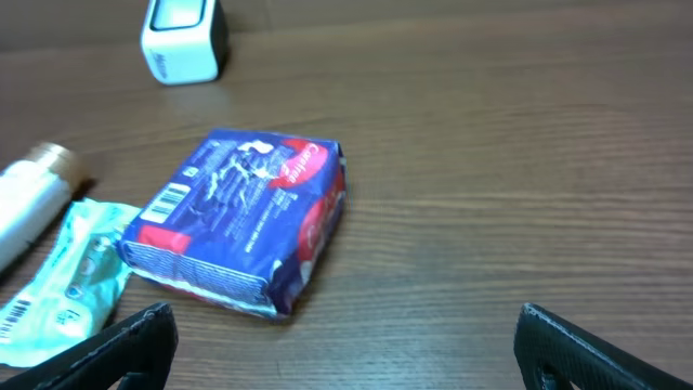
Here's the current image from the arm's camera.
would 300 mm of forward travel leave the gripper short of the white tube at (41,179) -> no
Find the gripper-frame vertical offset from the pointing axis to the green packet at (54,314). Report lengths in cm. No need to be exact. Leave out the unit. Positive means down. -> 9
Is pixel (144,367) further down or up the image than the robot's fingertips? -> down
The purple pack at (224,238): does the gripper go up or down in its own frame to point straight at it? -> down
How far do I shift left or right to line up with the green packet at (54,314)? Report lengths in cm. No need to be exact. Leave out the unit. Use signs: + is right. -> -18
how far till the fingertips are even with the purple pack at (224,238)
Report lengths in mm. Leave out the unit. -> 109
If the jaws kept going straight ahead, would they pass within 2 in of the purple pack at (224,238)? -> no
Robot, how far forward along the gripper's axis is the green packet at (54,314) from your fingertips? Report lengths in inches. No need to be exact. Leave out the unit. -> 4
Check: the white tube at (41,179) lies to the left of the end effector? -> yes
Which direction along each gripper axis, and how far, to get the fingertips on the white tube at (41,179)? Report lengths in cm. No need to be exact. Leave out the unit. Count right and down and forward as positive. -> -26, 4, 20
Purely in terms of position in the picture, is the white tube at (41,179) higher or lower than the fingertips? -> higher
